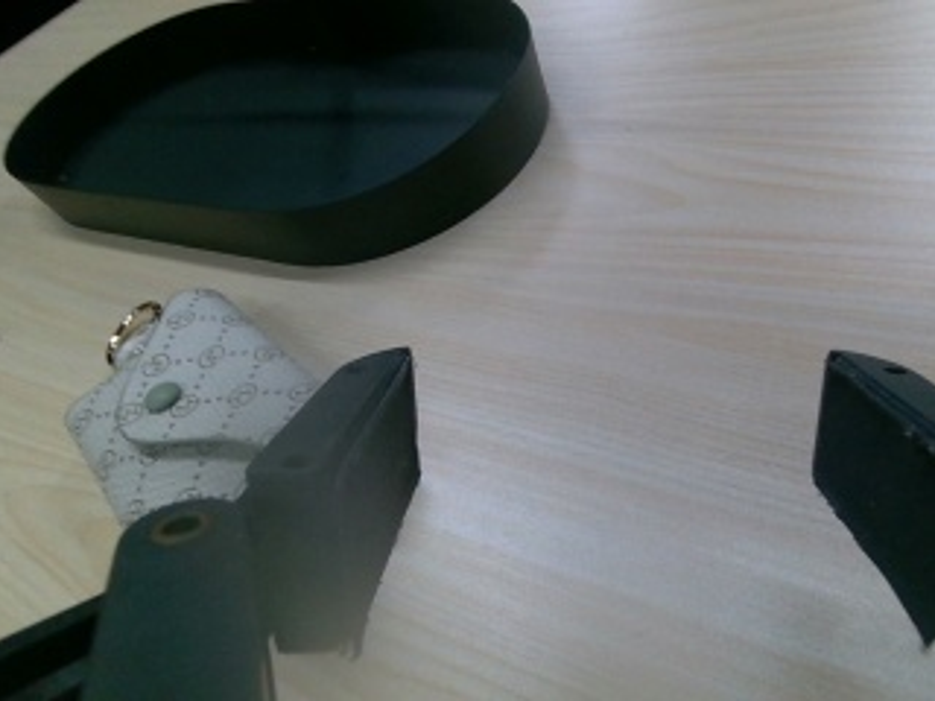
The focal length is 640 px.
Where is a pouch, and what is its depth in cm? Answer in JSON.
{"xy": [182, 419], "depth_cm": 17.7}
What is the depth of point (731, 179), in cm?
21.9
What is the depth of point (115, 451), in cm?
18.3
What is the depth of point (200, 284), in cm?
25.9
